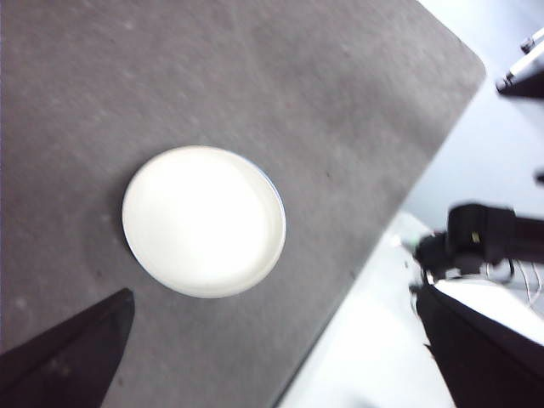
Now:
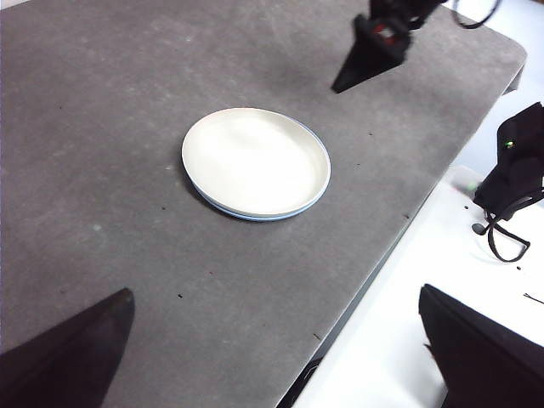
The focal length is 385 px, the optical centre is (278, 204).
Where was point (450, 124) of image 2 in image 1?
[404, 163]
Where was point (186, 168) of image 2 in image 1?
[125, 230]
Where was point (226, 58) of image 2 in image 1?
[174, 59]
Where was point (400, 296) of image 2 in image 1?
[338, 367]
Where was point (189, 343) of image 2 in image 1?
out of view
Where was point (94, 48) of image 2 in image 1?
[6, 32]
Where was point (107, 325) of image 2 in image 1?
on the gripper
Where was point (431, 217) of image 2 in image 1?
[374, 277]
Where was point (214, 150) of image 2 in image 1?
[159, 198]
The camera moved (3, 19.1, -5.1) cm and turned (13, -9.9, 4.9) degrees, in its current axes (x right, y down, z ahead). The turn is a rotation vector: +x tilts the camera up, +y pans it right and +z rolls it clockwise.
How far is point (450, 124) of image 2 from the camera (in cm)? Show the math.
In image 1: (404, 163)
Lens distortion: small
Without the rotation = (404, 163) rotated by (-13, 9.9, -4.9) degrees = (482, 237)
Disparity in y = 237 - 124 = 113 px
Pixels from centre = 237 - 204 = 33 px
Depth = (focal length · move down - pixels from centre · move ahead) / disparity = (385 · 19.1 - 33 · (-5.1)) / 113 = (7353.5 - (-168.3)) / 113 = 7521.8 / 113 = 66.6 cm
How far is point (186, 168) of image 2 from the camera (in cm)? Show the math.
In image 1: (125, 230)
Lens distortion: small
Without the rotation = (125, 230) rotated by (-13, 9.9, -4.9) degrees = (199, 327)
Disparity in y = 327 - 168 = 159 px
Pixels from centre = 327 - 204 = 123 px
Depth = (focal length · move down - pixels from centre · move ahead) / disparity = (385 · 19.1 - 123 · (-5.1)) / 159 = (7353.5 - (-627.3)) / 159 = 7980.8 / 159 = 50.2 cm
